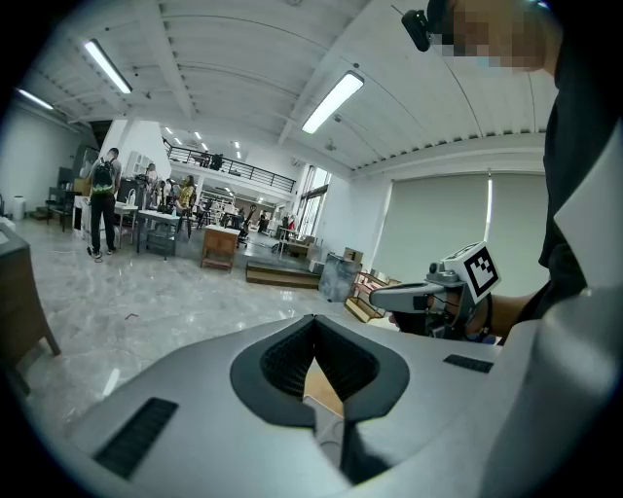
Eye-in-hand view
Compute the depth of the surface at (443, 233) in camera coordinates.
1.720 m from the camera.

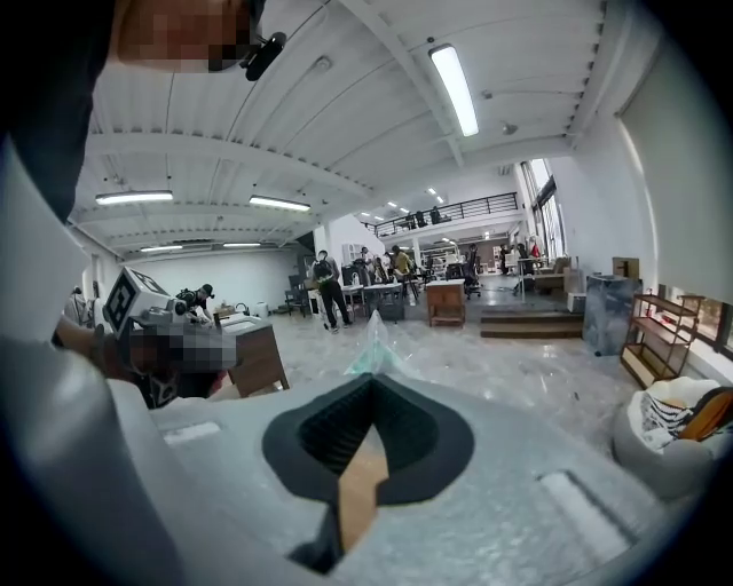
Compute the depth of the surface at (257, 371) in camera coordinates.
1.297 m from the camera.

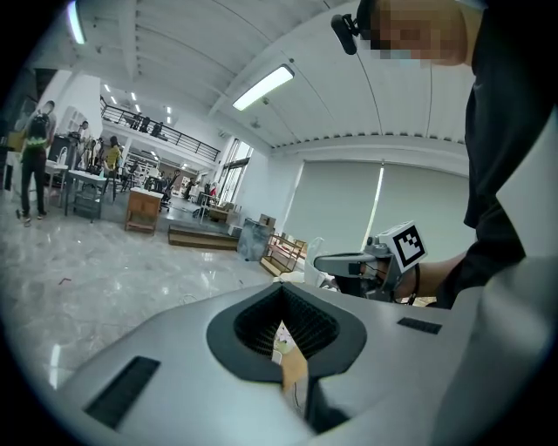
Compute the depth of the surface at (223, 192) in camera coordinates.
4.633 m from the camera.

